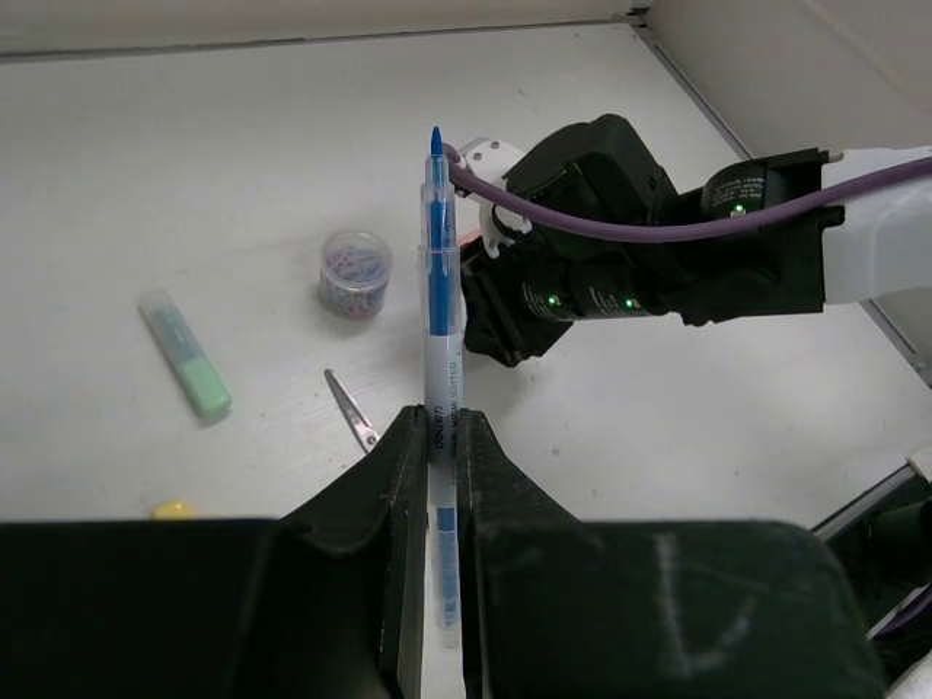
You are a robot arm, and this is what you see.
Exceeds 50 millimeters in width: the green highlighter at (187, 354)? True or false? false
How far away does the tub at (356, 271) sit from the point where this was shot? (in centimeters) around 46.6 centimeters
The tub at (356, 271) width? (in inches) around 2.2 inches
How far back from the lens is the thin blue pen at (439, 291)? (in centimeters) around 12.9 centimeters
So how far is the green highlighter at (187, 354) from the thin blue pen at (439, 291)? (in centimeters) around 36.4 centimeters
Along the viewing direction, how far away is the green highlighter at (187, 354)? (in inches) around 16.9 inches
